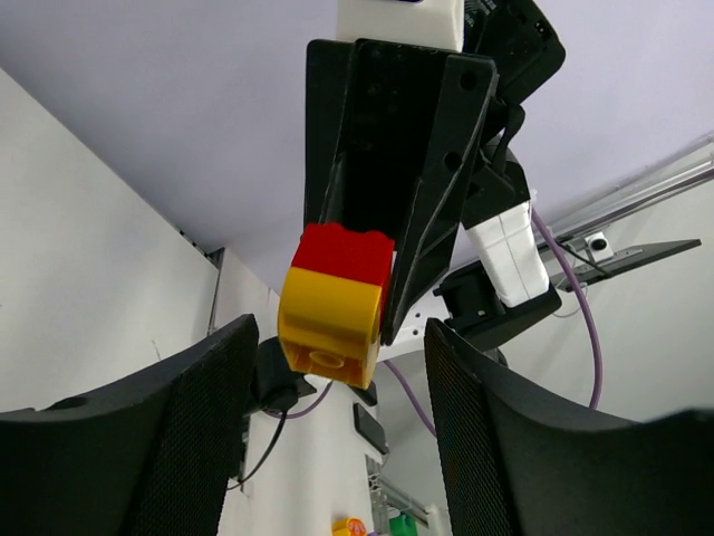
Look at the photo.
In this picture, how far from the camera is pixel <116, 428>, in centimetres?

The camera is 6.3 centimetres from pixel <116, 428>.

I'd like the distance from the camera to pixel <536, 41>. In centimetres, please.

It's 25.3 centimetres away.

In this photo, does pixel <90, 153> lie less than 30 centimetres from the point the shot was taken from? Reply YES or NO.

NO.

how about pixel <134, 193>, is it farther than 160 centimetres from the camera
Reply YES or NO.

NO.

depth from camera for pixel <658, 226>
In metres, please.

I'd say 0.896 metres.

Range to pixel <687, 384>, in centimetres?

Roughly 137.0 centimetres from the viewpoint.

